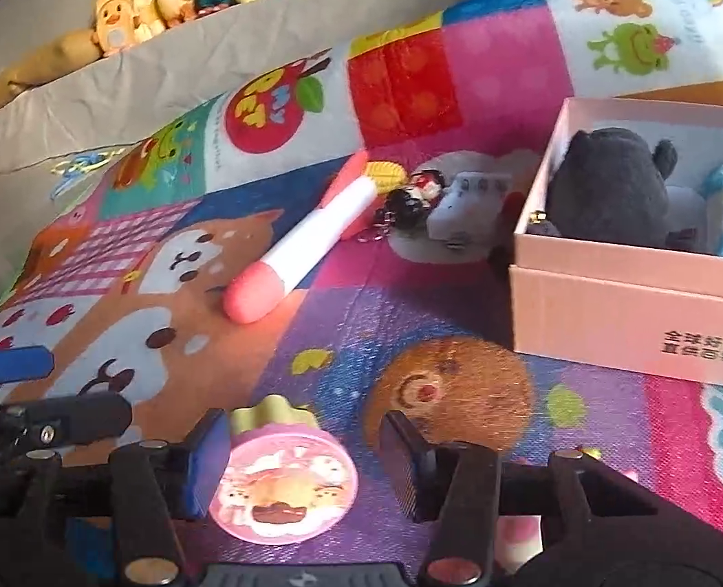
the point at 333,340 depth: 29.1 centimeters
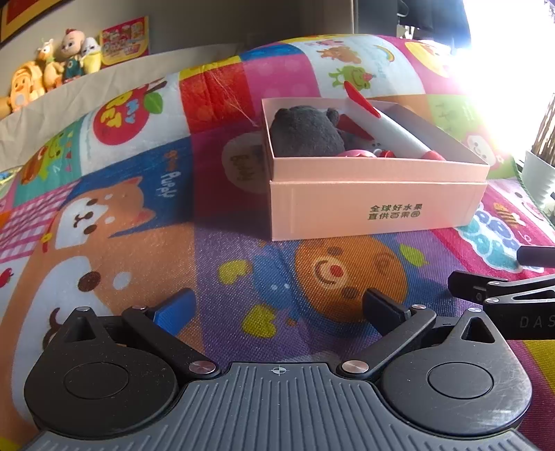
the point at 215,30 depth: 86.8 centimeters
